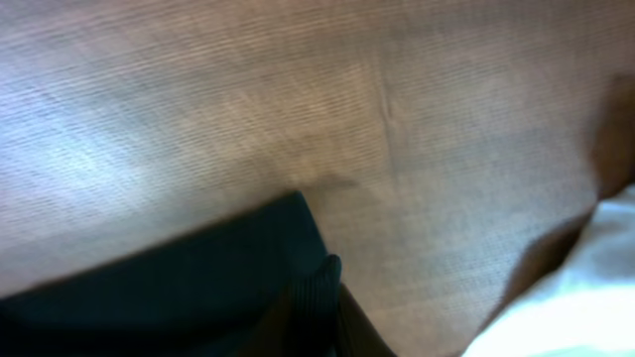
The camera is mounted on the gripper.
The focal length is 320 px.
The white cloth near (570,318) would fall on which page of a book spread, left or right, if the image is printed as-is?
(1) right
(2) left
=> 1
To find the white cloth near (570,318) in a copy of this photo flipped top-to-bottom, should you look on the left or right?
(1) right
(2) left
=> 1
